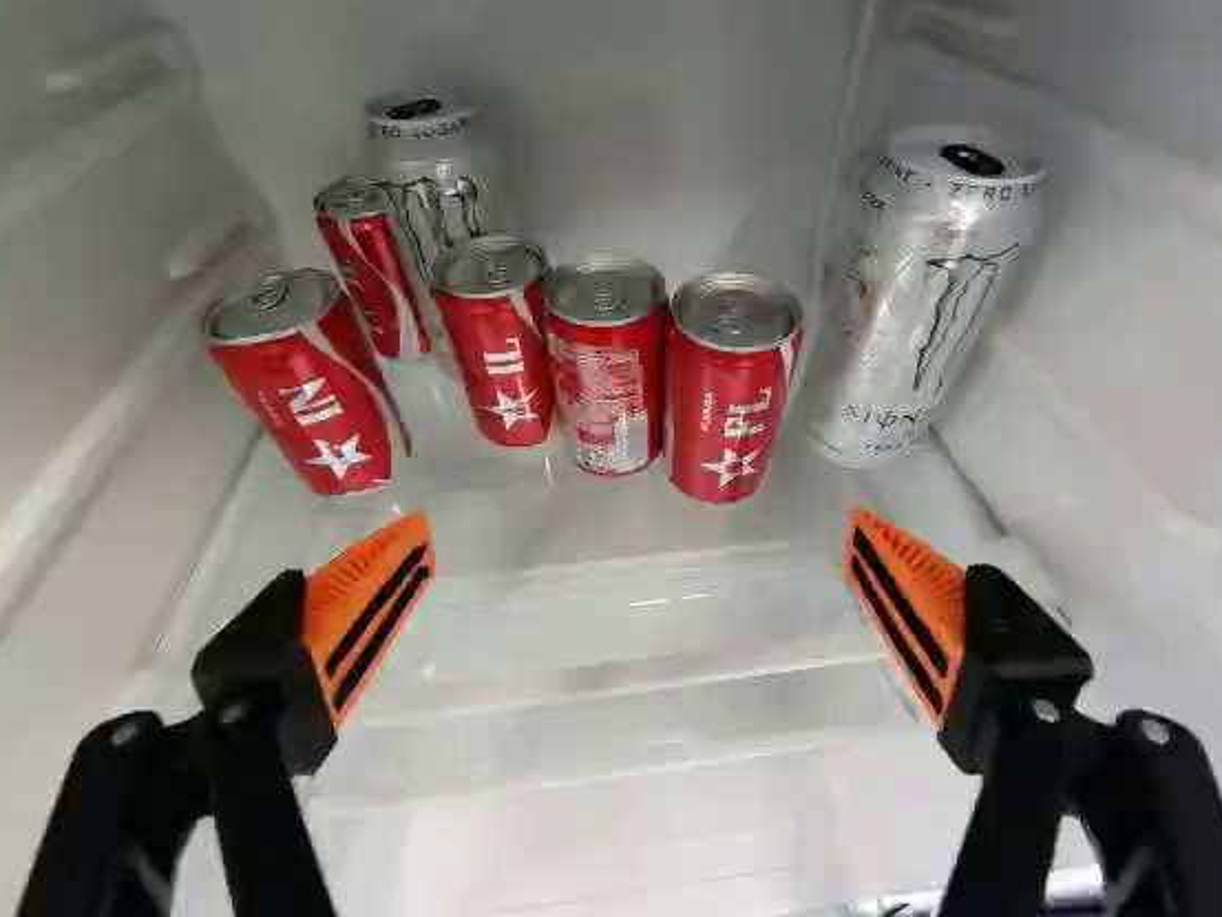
**Set the gripper width for the tall silver can: how wide is it? A rough figure will do. Spell it out.**
six centimetres

**What would a ruler say the tall silver can is, lengthwise? A rough figure will do. Spell it out.**
fifteen centimetres

